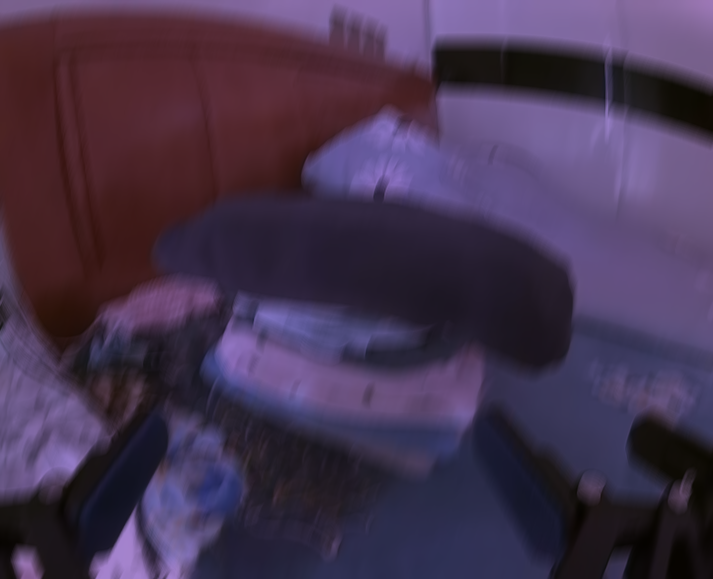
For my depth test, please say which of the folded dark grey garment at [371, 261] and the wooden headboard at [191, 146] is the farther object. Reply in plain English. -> Out of the folded dark grey garment at [371, 261] and the wooden headboard at [191, 146], the one further from the camera is the wooden headboard.
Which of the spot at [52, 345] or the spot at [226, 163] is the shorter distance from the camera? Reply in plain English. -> Of the spot at [52, 345] and the spot at [226, 163], the one in front from the camera's view is the spot at [52, 345].
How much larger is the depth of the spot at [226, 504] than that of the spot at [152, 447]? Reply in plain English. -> Seen from the camera, the spot at [226, 504] lies further off than the spot at [152, 447] by about 20.4 centimetres.
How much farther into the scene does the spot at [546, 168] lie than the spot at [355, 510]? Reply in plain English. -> The spot at [546, 168] sits deeper in the scene than the spot at [355, 510], by 135.6 centimetres.
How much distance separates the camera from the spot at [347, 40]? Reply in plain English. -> The z-distance from the camera to the spot at [347, 40] is 117.4 centimetres.
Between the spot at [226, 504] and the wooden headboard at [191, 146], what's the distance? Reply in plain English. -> Measured in 3D, the distance from the spot at [226, 504] to the wooden headboard at [191, 146] is 62.2 centimetres.
